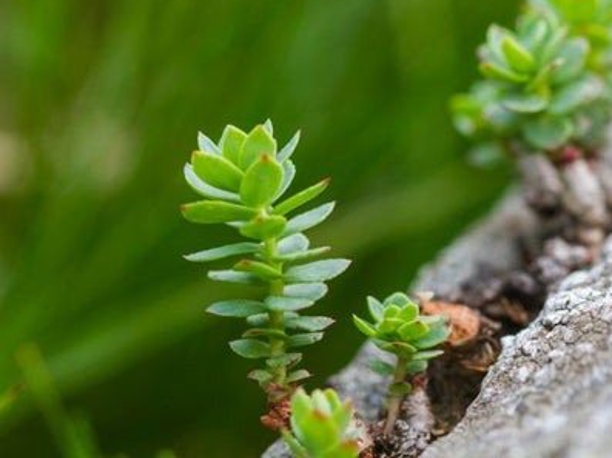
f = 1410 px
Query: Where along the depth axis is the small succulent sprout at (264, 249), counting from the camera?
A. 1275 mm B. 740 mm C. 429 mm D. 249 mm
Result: D
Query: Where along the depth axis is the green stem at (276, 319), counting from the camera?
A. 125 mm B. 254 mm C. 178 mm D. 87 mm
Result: B
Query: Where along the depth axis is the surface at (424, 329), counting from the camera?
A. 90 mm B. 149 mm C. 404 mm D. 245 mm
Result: D
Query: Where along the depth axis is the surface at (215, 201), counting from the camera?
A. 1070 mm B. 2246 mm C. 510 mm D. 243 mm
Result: D
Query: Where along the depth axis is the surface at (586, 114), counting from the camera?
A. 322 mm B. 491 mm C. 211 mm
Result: A
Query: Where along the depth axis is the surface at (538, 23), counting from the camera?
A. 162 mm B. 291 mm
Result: B
